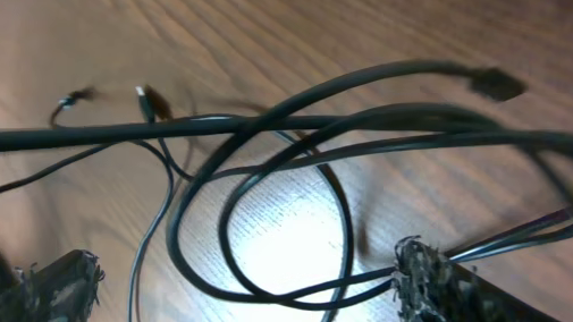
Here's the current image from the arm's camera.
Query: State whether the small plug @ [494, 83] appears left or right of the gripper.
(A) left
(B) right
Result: (B) right
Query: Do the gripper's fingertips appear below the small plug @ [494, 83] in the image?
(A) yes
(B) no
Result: (A) yes
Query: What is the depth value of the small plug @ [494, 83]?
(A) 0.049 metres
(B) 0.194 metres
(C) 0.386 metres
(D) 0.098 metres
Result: (B) 0.194 metres
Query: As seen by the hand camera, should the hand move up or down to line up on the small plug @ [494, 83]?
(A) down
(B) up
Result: (B) up
